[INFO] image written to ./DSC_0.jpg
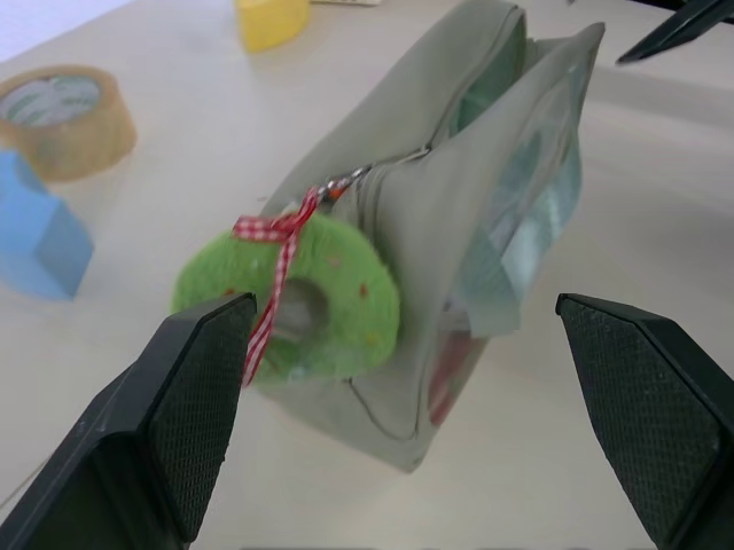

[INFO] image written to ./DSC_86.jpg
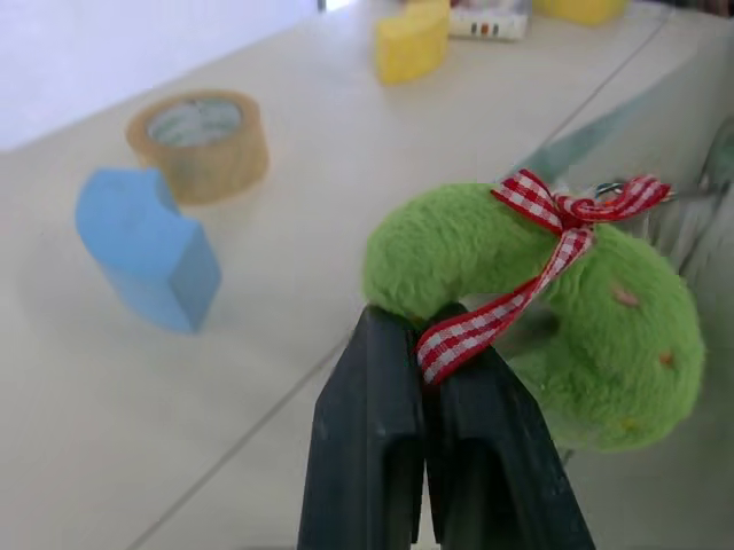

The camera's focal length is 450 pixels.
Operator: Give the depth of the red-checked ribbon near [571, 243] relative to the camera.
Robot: 7.9 cm
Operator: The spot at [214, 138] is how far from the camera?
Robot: 35.0 cm
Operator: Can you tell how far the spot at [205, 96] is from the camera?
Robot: 38.8 cm
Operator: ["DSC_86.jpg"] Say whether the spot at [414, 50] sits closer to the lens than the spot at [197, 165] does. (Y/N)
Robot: N
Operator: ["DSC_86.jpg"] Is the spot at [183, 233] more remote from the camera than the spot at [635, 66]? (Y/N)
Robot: N
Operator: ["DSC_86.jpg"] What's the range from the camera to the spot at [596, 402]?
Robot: 8.5 cm
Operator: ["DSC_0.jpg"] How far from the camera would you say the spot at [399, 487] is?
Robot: 23.3 cm
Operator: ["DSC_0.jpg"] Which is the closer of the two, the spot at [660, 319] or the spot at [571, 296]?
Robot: the spot at [660, 319]
